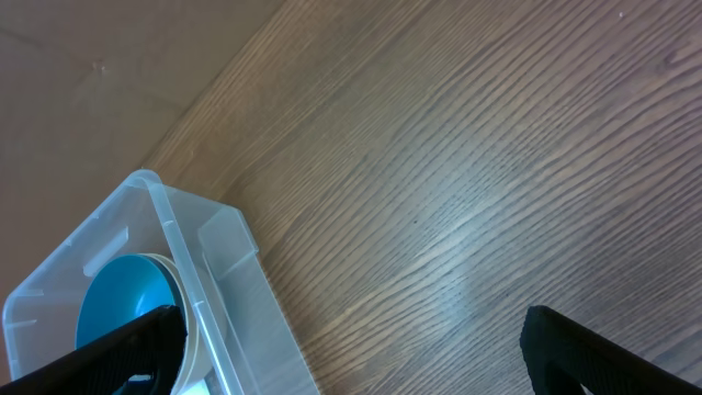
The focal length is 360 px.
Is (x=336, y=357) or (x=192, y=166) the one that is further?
(x=192, y=166)

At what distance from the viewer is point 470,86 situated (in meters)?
0.357

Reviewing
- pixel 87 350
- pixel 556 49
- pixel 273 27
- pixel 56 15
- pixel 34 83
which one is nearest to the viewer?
pixel 87 350

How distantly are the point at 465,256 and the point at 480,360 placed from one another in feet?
0.305

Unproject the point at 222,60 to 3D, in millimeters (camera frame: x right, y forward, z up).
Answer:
(-176, 497, 189)

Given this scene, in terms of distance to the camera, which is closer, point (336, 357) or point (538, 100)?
point (538, 100)

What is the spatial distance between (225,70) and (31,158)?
0.272 meters

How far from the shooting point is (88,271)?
1.416ft

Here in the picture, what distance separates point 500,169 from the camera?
333 mm

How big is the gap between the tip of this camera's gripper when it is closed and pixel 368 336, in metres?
0.291

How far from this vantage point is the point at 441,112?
36.5 centimetres

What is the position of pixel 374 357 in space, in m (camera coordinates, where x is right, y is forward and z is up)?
(0.027, 0.358, -0.162)

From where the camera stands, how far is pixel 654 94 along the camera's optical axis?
291 millimetres

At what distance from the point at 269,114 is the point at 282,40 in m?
0.103

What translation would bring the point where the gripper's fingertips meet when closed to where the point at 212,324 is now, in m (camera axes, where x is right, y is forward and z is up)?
(-0.108, 0.187, -0.067)

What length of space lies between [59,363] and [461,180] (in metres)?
0.330

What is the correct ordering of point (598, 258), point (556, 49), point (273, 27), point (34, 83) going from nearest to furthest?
point (598, 258), point (556, 49), point (34, 83), point (273, 27)

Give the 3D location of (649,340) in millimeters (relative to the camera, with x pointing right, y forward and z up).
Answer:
(232, 271, -111)

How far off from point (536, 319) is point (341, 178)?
323 millimetres

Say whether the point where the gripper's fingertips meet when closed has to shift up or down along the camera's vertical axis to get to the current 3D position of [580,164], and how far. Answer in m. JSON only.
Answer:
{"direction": "up", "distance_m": 0.063}

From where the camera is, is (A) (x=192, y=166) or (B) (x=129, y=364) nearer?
(B) (x=129, y=364)

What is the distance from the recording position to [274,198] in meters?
0.438

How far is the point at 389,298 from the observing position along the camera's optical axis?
1.180ft

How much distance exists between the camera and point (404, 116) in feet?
1.252

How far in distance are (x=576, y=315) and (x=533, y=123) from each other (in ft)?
0.560

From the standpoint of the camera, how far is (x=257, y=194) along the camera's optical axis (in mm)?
450

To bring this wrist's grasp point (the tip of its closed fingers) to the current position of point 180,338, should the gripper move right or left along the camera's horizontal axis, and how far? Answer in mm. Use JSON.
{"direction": "left", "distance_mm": 45}
